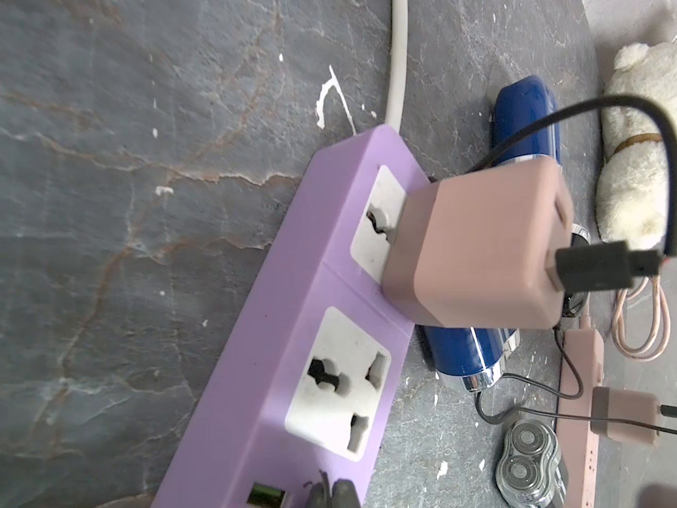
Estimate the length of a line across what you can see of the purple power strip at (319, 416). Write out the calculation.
Physical size ~ 5.5 cm
Edges: (215, 368), (379, 444)
Size in pixels = sqrt((379 - 215)**2 + (444 - 368)**2) = 181 px
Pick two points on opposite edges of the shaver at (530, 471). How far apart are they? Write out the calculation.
Physical size ~ 5.1 cm
Edges: (496, 466), (567, 477)
Size in pixels = sqrt((567 - 496)**2 + (477 - 466)**2) = 72 px
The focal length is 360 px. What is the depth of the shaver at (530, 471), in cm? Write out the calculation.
Distance from the camera = focal length * physical size / size in pixels = 360 * 5.1 / 72 = 25.5 cm
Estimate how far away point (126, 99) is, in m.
0.094
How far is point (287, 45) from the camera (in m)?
0.130
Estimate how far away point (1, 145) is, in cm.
7.7
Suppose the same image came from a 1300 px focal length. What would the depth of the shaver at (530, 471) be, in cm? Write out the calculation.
Distance from the camera = focal length * physical size / size in pixels = 1300 * 5.1 / 72 = 92.1 cm
